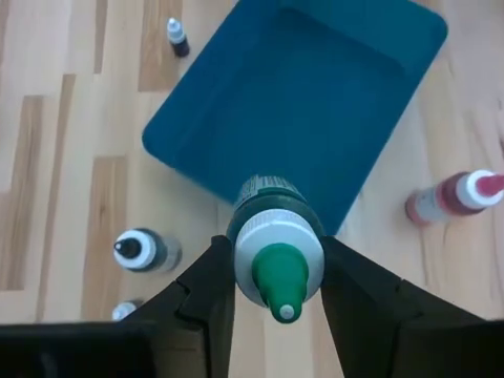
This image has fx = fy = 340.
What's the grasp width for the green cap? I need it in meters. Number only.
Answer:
0.013
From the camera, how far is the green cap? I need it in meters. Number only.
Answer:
0.090
